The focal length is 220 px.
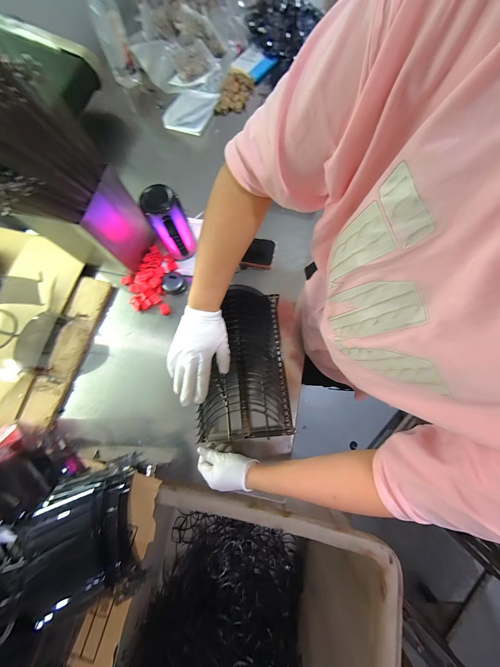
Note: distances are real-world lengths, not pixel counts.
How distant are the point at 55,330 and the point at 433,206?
0.747 metres

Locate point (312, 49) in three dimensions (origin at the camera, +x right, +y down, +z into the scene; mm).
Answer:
(52, -233, 183)

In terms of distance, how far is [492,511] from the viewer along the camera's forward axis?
0.193 m

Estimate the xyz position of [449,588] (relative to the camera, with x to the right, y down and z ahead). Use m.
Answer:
(0.947, 1.206, 1.051)

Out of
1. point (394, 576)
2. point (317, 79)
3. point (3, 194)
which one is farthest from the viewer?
point (394, 576)

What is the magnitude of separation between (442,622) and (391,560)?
87.8cm

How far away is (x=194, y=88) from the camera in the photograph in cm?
74.7

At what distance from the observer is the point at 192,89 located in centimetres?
74.9

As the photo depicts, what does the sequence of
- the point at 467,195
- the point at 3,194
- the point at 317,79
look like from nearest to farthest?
the point at 467,195
the point at 317,79
the point at 3,194

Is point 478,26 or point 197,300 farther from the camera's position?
point 197,300

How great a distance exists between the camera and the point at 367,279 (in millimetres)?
249

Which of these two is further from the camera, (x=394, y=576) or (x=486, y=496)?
(x=394, y=576)

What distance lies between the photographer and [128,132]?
825 millimetres

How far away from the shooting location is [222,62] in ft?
2.501

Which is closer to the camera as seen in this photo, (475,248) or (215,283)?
(475,248)

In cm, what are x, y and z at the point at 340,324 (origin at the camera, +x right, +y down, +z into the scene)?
(12.8, -1.4, 31.3)

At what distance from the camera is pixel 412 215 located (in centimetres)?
18.8

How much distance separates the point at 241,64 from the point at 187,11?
263 mm

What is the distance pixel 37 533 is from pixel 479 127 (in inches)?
24.48

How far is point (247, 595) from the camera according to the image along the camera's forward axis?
34.37 inches

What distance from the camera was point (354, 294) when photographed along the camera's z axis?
0.268 m

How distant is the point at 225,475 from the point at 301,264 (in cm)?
51.8

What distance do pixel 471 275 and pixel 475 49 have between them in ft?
0.445
